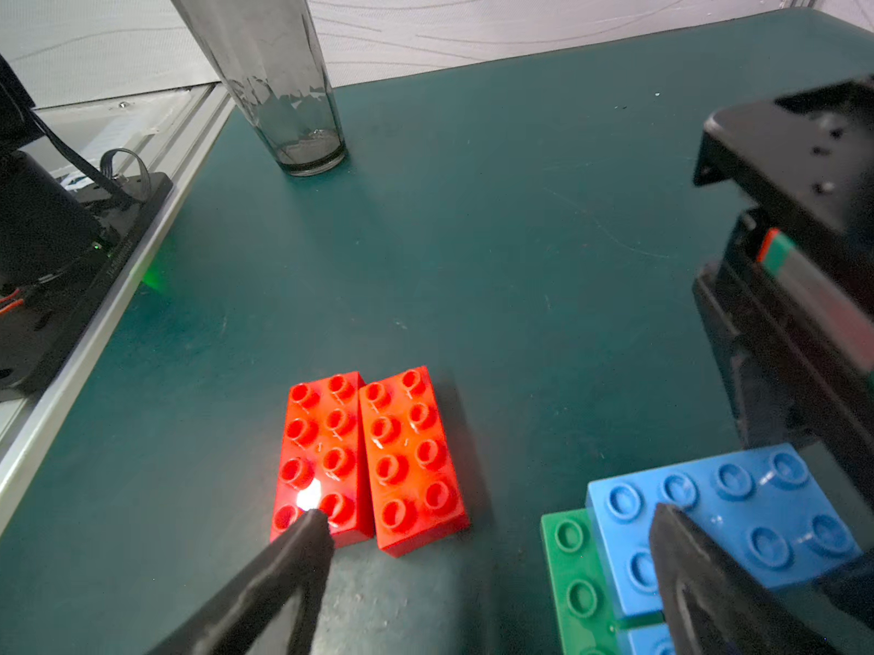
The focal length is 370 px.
**For alignment with the blue brick at (743, 511), what lateral step should the arm take (inches)? Digits only. Use signs: + is left.**
-3.0

